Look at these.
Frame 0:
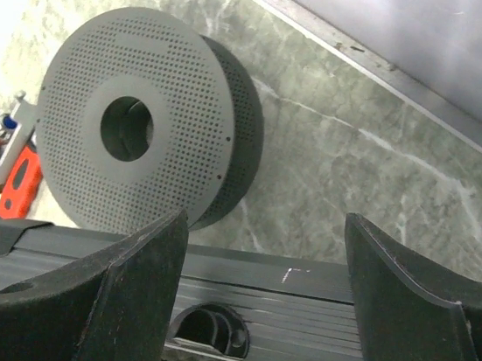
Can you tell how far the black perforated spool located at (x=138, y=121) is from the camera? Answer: 35.6cm
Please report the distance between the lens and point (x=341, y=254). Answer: 32.5cm
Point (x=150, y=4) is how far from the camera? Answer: 38.9cm
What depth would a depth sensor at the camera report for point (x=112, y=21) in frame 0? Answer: 32.5cm
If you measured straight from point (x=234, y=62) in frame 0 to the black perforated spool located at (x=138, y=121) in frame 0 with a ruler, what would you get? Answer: 10.4cm
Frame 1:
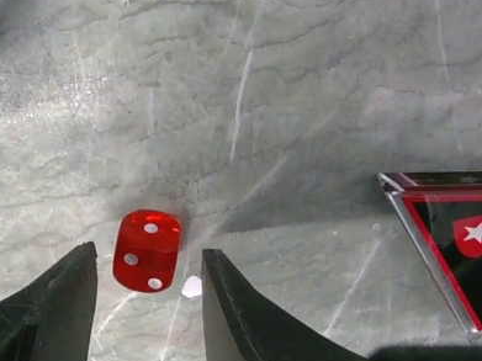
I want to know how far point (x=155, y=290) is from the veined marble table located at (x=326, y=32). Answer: 8.3cm
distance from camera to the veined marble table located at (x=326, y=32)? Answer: 12.9cm
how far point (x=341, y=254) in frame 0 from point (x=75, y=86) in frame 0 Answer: 27.6cm
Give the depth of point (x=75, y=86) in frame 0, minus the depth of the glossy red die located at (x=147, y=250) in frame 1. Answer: 20.0cm
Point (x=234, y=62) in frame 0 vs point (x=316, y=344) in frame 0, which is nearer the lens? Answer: point (x=316, y=344) in frame 0
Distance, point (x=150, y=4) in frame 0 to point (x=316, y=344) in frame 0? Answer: 36.9cm
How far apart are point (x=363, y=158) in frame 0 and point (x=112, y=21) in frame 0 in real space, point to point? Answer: 24.0cm
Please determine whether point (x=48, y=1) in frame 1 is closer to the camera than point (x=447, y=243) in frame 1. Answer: yes
